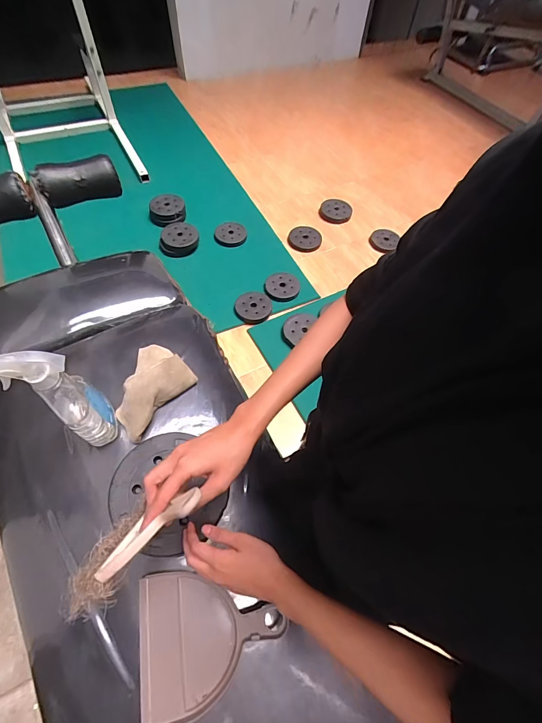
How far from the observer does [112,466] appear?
0.56 metres

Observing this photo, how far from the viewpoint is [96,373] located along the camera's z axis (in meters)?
0.64

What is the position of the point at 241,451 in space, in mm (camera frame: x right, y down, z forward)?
(-32, 97, 360)

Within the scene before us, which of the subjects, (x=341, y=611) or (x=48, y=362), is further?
(x=48, y=362)

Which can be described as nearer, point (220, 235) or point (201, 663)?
point (201, 663)

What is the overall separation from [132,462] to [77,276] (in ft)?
1.87

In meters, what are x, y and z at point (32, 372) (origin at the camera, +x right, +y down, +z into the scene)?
(-0.282, 0.013, 0.393)

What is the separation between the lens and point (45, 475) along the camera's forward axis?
0.53 meters

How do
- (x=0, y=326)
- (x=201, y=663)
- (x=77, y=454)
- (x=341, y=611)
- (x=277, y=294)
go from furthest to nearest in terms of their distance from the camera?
(x=277, y=294) > (x=0, y=326) > (x=77, y=454) > (x=201, y=663) > (x=341, y=611)

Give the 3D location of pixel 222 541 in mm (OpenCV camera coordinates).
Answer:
(-59, 218, 405)

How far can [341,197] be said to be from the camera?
6.083ft

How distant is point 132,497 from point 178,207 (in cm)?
166.3

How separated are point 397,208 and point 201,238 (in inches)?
43.80

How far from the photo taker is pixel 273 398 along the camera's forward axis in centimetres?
38.7

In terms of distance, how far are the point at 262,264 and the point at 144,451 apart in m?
1.31

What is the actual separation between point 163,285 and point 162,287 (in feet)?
0.04

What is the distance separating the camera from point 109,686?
1.429 feet

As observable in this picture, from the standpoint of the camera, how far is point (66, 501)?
519mm

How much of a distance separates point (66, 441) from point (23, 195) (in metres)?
0.87

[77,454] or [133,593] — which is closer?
[133,593]

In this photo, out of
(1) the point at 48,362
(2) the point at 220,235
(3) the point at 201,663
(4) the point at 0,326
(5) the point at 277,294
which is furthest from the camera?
(2) the point at 220,235

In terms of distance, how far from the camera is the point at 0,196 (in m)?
0.98

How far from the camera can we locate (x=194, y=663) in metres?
0.44
